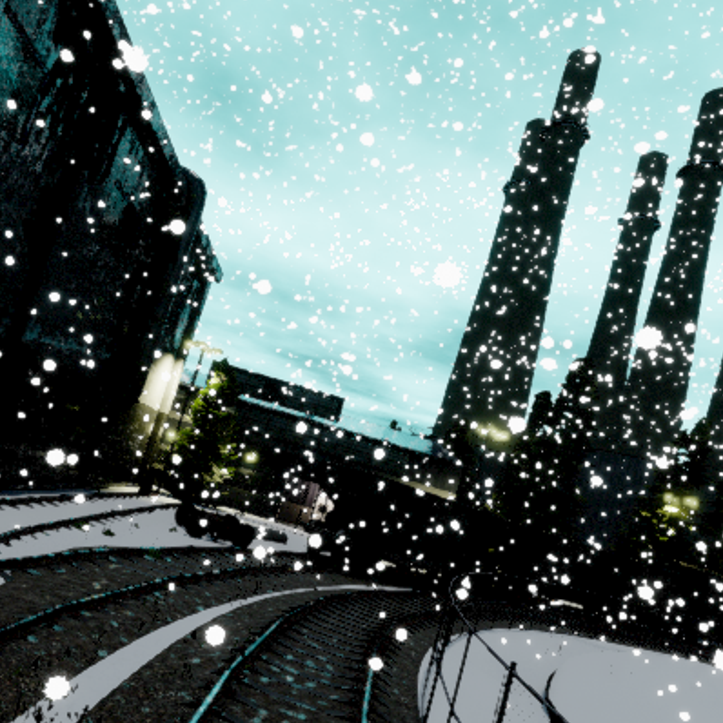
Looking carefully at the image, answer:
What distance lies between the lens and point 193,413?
3776 cm

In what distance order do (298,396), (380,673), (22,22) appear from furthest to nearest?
(298,396)
(22,22)
(380,673)

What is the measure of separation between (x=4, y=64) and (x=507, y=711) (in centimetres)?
2016

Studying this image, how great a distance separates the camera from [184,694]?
24.0 feet

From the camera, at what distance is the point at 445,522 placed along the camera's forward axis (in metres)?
28.1

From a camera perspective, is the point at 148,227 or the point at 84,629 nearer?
the point at 84,629

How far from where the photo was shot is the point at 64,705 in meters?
6.32

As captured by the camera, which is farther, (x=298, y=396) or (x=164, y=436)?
(x=298, y=396)

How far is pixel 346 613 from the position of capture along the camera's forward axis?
1605 centimetres

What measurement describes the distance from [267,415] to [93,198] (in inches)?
895

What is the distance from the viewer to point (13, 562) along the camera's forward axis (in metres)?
10.4

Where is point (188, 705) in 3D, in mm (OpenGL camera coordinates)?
(-2265, -4483, -6991)

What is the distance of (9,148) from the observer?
1642cm

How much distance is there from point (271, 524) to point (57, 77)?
28192 millimetres

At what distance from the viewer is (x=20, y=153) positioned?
17.0 meters

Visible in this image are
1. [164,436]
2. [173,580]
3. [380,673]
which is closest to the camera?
[380,673]

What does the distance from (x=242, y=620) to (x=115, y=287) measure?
61.3 ft

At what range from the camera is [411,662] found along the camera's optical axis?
1317cm

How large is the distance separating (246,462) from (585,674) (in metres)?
28.3

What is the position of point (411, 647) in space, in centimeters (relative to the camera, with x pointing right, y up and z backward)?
(123, -745, -1452)

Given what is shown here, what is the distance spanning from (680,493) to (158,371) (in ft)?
128

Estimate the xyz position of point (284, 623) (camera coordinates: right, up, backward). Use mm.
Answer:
(-1745, -5840, -12233)

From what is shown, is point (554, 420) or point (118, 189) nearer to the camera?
point (118, 189)
